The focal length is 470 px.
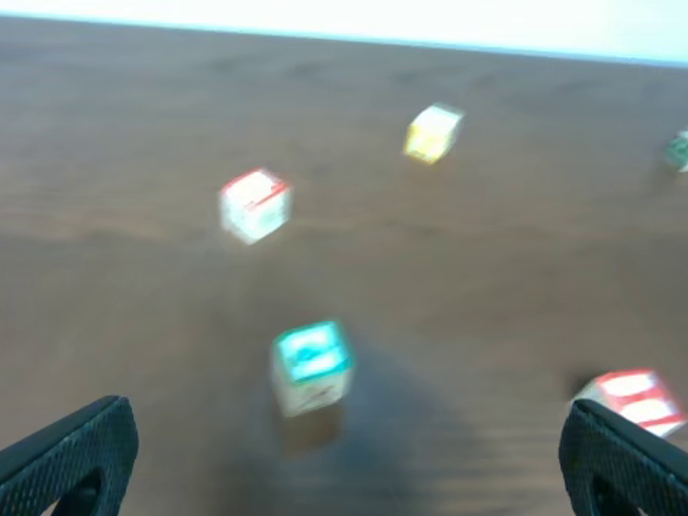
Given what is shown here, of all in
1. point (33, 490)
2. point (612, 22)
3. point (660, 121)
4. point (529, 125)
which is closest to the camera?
point (33, 490)

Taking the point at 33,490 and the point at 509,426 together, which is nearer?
the point at 33,490

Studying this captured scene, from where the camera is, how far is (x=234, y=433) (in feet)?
0.73

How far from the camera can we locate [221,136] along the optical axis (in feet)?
1.29

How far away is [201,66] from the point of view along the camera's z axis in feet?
1.56

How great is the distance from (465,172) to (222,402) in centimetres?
27.7

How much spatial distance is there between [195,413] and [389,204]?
206 mm

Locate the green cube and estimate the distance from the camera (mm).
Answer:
(311, 364), 220 mm

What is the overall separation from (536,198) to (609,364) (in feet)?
0.52

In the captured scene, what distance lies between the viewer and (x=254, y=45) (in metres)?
0.53

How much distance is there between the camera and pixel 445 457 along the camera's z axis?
0.750ft

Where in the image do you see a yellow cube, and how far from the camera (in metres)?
(432, 132), 0.388 metres

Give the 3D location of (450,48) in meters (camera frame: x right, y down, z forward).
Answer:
(0.136, -0.268, 0.592)

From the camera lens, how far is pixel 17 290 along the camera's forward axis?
0.865 ft

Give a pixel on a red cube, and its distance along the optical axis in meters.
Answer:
[629, 399], 0.230 meters

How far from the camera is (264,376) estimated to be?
247 millimetres

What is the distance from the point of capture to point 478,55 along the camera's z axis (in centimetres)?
58.9

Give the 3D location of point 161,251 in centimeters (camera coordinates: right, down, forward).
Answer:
(-11.7, -0.4, 29.8)

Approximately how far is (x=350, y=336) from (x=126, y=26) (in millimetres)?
467

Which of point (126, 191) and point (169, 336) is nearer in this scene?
point (169, 336)
